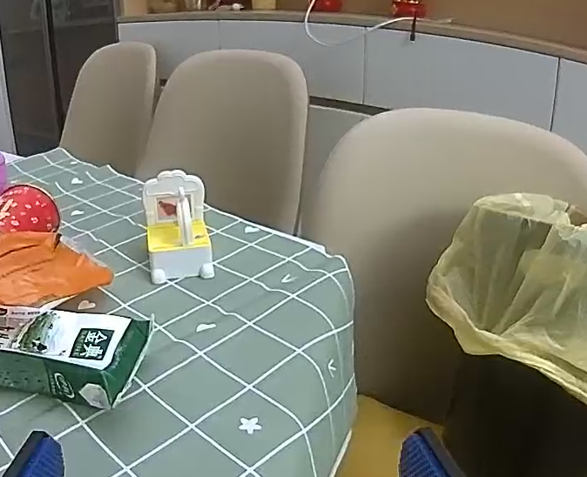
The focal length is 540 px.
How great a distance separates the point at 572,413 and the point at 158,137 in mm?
1055

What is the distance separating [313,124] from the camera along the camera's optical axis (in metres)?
1.269

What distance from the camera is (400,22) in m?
1.052

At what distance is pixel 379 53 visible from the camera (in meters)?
1.109

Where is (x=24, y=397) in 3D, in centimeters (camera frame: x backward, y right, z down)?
(-31.9, -18.0, 10.5)

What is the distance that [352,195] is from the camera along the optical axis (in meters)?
0.593

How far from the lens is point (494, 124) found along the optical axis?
61.6 cm

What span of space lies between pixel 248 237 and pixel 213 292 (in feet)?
0.361

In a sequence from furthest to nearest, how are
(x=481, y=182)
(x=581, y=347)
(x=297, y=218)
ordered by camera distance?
(x=297, y=218) → (x=481, y=182) → (x=581, y=347)

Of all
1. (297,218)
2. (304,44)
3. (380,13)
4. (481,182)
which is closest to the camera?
(481,182)

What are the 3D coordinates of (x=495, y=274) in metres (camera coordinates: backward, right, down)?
(-0.465, 0.183, 0.029)

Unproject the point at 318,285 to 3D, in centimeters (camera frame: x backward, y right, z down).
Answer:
(-45.8, 2.1, 4.0)

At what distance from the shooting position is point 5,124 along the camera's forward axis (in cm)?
213.5

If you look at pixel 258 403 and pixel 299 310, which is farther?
pixel 299 310

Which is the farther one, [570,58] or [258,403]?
[570,58]

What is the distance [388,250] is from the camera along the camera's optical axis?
1.983 ft

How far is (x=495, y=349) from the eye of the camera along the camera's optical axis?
1.376ft

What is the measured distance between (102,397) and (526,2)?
1.268 metres

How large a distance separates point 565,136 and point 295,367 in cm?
83.2

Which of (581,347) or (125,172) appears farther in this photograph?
(125,172)

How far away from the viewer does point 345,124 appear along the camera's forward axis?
3.992ft

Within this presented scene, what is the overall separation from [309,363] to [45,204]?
0.312 m

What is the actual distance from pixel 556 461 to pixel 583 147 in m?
0.687
